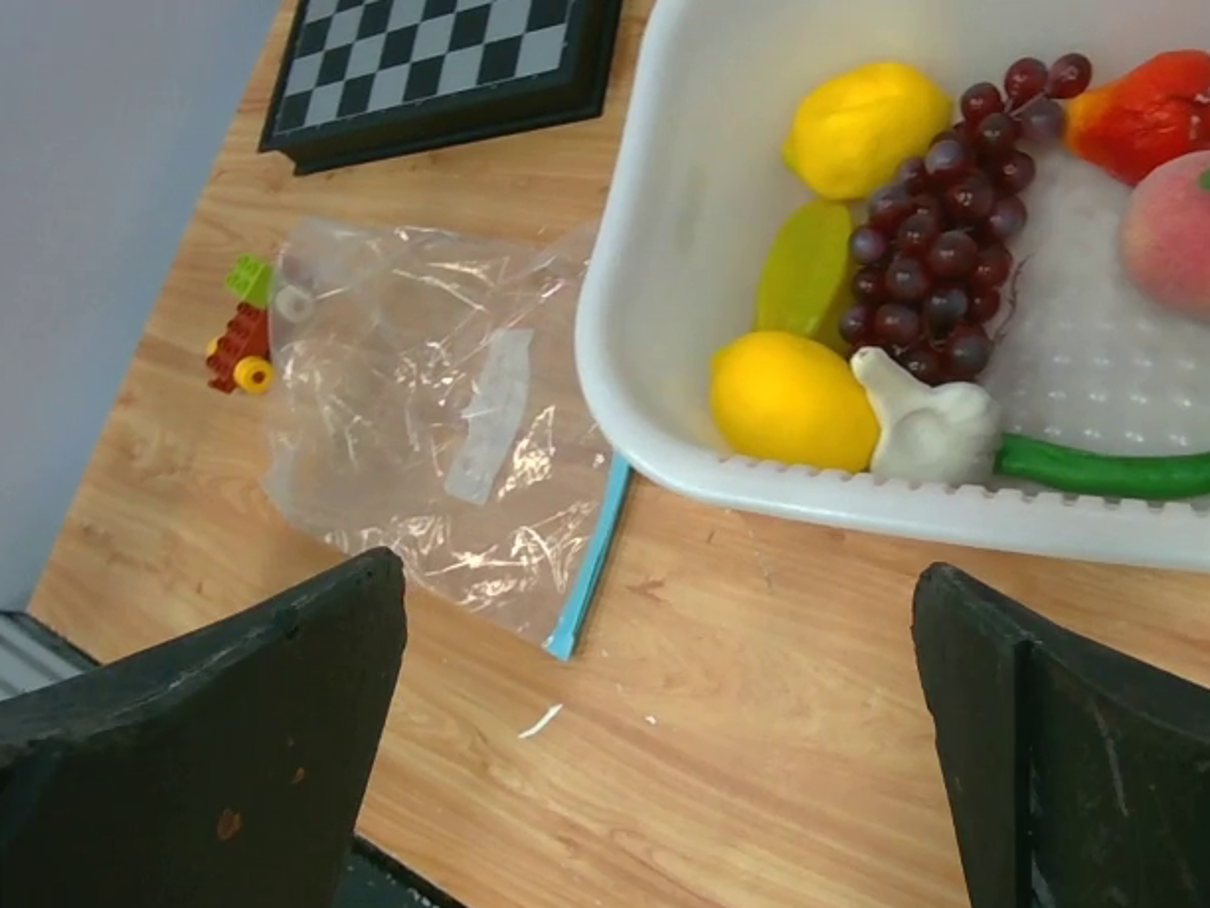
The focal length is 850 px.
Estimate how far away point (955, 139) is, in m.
0.409
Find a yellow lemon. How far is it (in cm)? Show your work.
Position in the image: (789, 400)
Edges: (710, 387), (871, 409)
Apparent span = sqrt((871 - 710)**2 + (409 - 387)**2) = 162 px
Actual span ~ 7.3 cm
Depth = focal length * actual span / apparent span = 850 * 7.3 / 162 = 38.3 cm
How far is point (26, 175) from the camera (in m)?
0.706
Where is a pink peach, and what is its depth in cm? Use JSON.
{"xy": [1209, 252], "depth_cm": 33.1}
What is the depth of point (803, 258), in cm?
42.7
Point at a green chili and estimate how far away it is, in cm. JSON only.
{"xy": [1068, 469], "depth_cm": 37.3}
